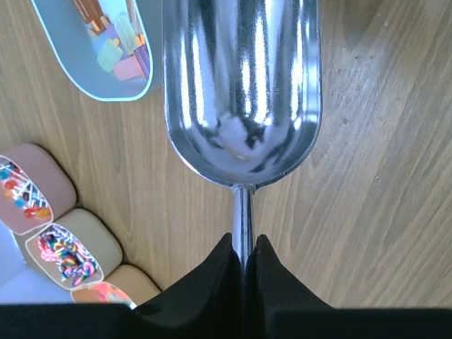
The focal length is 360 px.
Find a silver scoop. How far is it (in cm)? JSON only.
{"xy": [240, 73], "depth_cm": 11.7}
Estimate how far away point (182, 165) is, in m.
0.344
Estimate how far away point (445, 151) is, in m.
0.222
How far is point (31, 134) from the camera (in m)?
0.446
